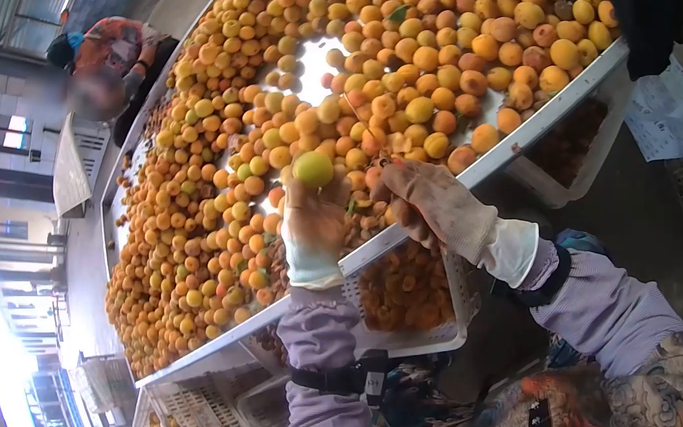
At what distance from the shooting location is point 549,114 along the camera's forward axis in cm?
31.1

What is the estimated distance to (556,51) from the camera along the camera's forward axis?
298mm

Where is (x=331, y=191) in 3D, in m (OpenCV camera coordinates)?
(-0.013, -0.028, 0.397)

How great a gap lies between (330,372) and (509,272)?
222mm

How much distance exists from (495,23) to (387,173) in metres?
0.311

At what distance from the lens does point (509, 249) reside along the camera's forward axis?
241mm

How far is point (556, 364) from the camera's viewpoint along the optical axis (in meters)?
0.339

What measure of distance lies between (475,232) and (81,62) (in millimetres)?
1484

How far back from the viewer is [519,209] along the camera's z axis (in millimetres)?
680

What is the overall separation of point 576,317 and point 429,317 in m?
0.496

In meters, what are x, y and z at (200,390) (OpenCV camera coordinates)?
(-0.487, 0.628, 0.871)

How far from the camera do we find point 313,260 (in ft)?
1.144

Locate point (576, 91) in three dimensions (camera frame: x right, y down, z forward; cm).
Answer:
(30.7, -15.3, 28.8)

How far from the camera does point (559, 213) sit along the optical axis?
2.111 feet

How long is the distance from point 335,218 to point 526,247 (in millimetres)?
231

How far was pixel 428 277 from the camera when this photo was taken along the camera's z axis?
0.712 m

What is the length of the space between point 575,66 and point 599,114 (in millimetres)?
451

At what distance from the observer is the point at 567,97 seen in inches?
11.66
